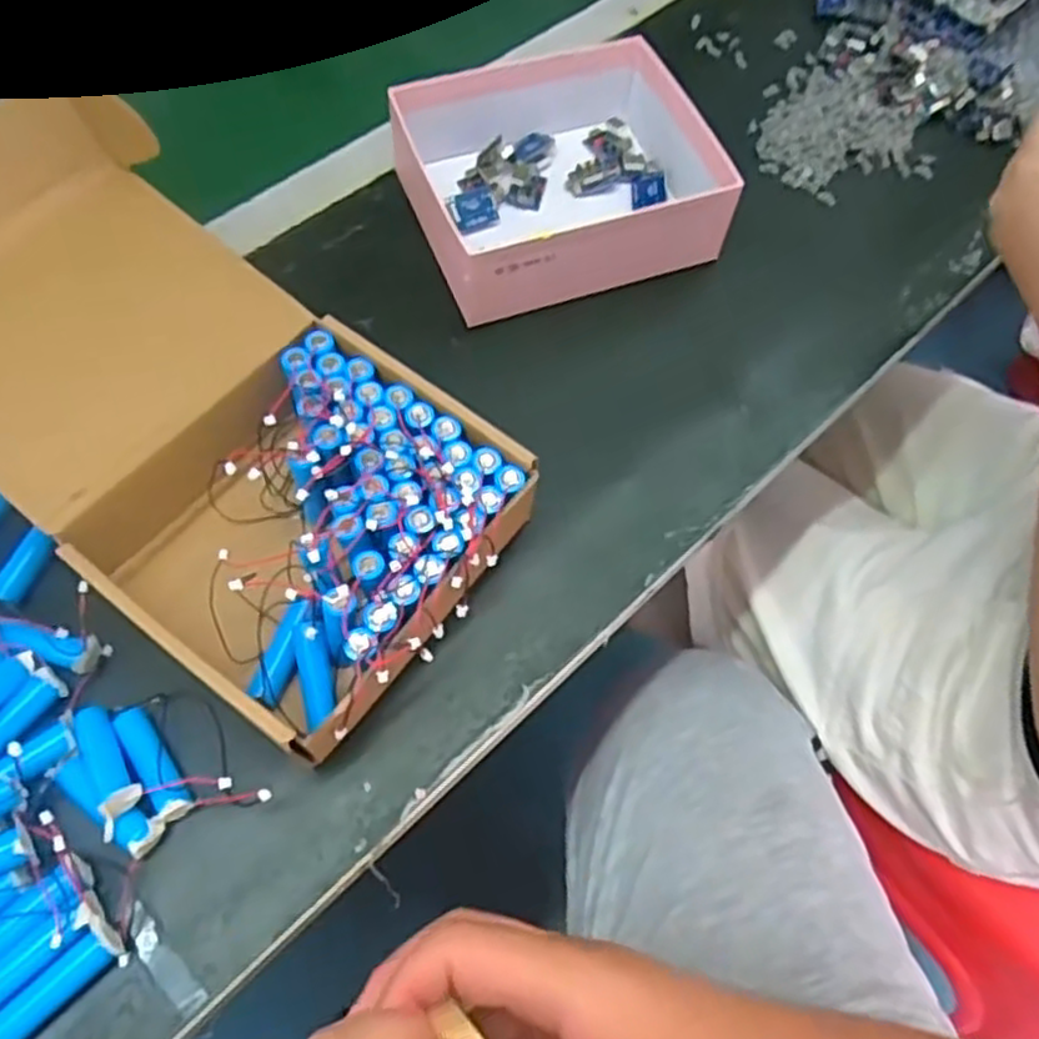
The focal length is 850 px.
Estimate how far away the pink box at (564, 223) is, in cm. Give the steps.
Edge pixels: (414, 214), (713, 132)
Actual size ≈ 18.5 cm
Size in the image = √((713 - 414)² + (214 - 132)²) = 310 px
Distance = focal length · actual size / size in the image = 850 · 18.5 / 310 = 50.7 cm
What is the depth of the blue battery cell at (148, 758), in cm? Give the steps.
Edge pixels: (124, 709), (180, 818)
Actual size ≈ 5.3 cm
Size in the image = √((180 - 124)² + (818 - 709)²) = 123 px
Distance = focal length · actual size / size in the image = 850 · 5.3 / 123 = 36.6 cm
